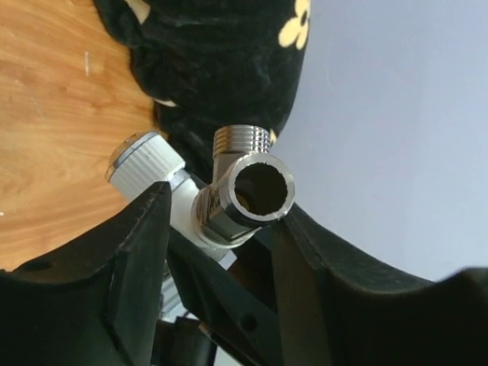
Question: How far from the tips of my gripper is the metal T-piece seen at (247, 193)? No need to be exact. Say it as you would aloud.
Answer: two centimetres

